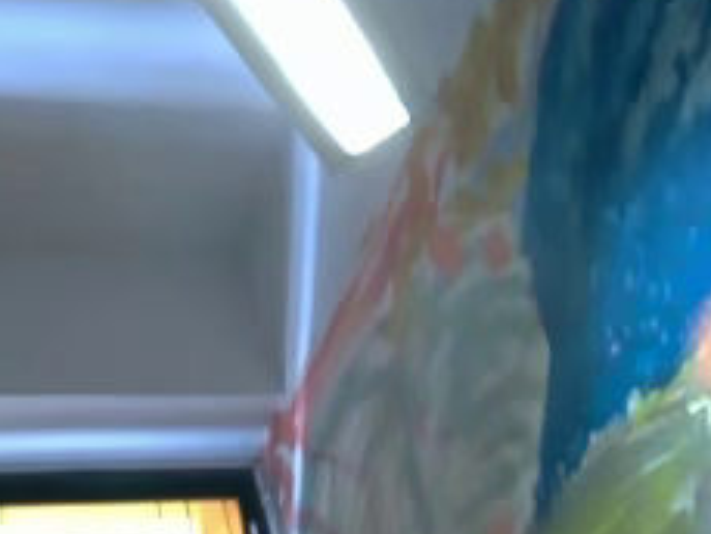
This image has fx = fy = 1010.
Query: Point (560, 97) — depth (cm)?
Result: ~180.6cm.
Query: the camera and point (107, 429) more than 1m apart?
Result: Yes.
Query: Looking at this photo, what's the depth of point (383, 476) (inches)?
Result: ~92.1in.
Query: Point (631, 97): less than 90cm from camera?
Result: No.
